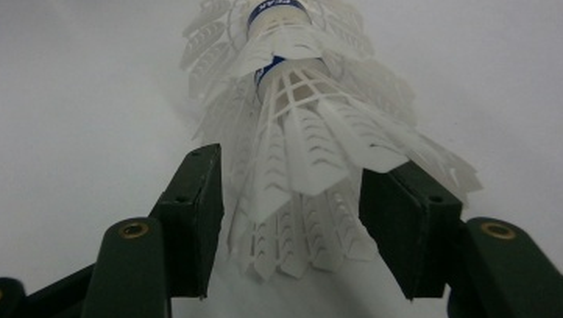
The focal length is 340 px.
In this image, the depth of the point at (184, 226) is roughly seven centimetres.
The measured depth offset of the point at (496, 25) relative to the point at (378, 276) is six centimetres.
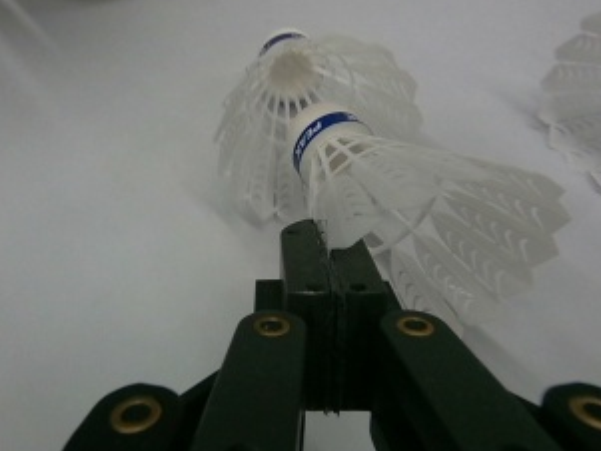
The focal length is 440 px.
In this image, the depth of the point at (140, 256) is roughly fourteen centimetres.
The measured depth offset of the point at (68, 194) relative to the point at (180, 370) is three centimetres.
